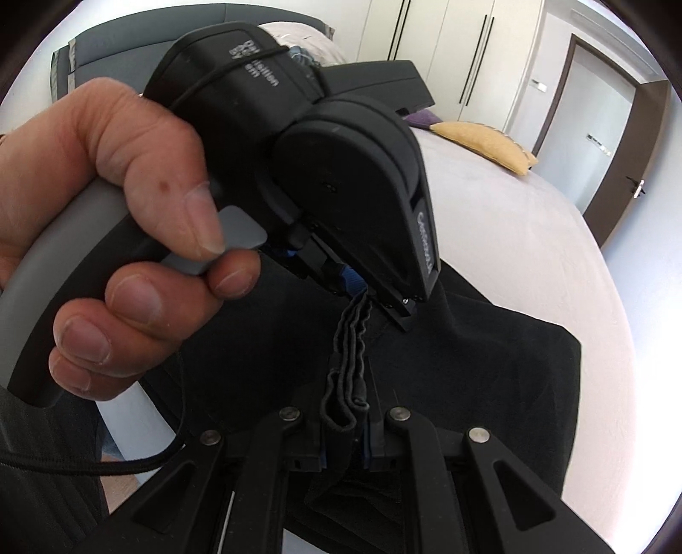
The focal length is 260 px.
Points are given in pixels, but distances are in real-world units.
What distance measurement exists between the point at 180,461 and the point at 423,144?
3.190 feet

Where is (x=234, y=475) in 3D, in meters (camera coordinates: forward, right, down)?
(0.066, -0.036, 0.059)

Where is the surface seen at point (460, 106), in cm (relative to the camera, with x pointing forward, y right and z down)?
(169.8, 102.3, -166.4)

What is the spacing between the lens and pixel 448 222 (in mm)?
432

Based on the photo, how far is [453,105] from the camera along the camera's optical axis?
172.3 centimetres

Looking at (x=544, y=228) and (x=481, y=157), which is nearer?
(x=544, y=228)

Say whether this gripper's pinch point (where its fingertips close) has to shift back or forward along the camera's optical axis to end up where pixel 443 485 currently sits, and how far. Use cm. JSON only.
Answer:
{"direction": "back", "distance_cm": 7.9}

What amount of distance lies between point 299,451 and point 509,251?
0.488m

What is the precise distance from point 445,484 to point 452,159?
2.918ft

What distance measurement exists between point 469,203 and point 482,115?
199.4cm

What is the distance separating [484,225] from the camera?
1.495ft

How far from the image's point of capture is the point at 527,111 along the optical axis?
5.082 feet

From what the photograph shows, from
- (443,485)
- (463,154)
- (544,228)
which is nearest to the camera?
(443,485)

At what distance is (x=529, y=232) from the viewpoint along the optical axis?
0.487m

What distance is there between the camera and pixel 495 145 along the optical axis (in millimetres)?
813

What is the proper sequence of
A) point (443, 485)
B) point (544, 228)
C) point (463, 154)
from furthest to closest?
point (463, 154) → point (544, 228) → point (443, 485)

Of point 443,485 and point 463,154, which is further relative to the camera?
point 463,154

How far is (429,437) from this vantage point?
0.072 metres

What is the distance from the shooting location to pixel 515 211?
0.547 metres

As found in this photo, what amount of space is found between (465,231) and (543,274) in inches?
7.09

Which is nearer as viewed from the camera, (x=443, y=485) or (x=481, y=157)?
(x=443, y=485)

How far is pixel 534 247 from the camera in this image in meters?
0.447

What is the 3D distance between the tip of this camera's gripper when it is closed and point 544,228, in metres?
0.696

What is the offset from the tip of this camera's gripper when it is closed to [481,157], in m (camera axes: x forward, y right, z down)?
(0.715, 0.550, -0.593)

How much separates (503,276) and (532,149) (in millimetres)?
2596

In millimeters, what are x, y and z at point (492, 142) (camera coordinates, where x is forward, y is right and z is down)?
(820, 612, -633)
